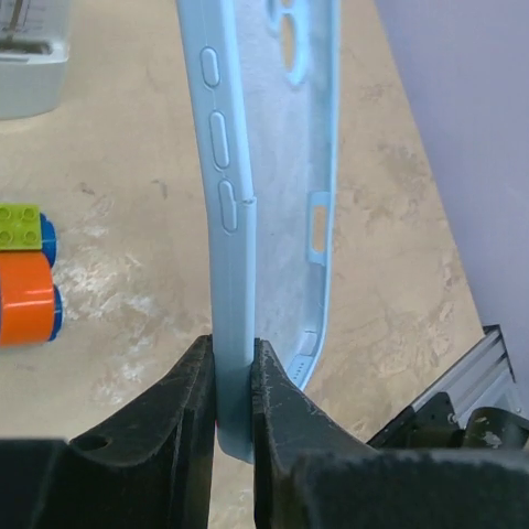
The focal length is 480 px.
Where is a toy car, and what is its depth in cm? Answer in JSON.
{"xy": [7, 231], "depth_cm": 31.1}
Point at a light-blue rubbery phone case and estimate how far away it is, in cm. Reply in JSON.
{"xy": [267, 105], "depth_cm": 15.2}
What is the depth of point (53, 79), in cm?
34.3
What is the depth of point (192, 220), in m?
0.450
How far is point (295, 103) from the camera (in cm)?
17.0
